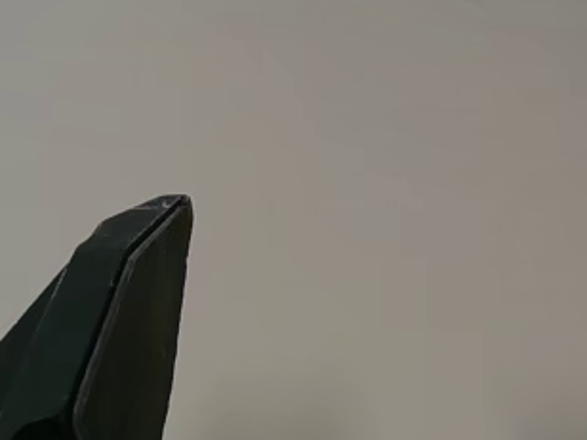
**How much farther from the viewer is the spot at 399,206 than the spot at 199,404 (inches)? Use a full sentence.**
Relative to the camera, the spot at 399,206 is deeper than the spot at 199,404 by 2.8 inches.

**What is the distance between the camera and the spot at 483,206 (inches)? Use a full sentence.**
Measured from the camera, the spot at 483,206 is 10.6 inches away.

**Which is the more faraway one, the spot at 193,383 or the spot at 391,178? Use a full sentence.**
As for the spot at 193,383 and the spot at 391,178, the farther away is the spot at 391,178.

